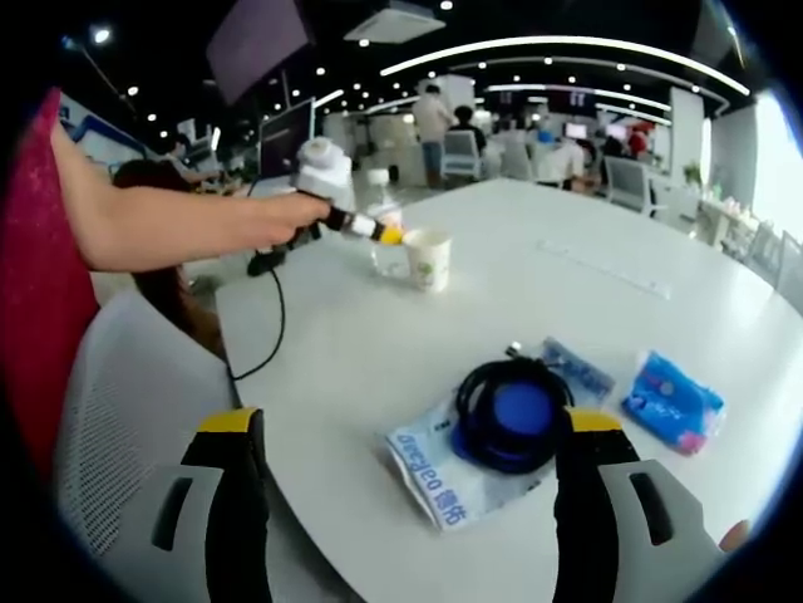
How far away from the viewer does the paper cup sit?
36.1 centimetres
will need to grip the paper cup, how wide is it
5.9 centimetres
Along its longest axis, how long is the paper cup?
9.5 centimetres
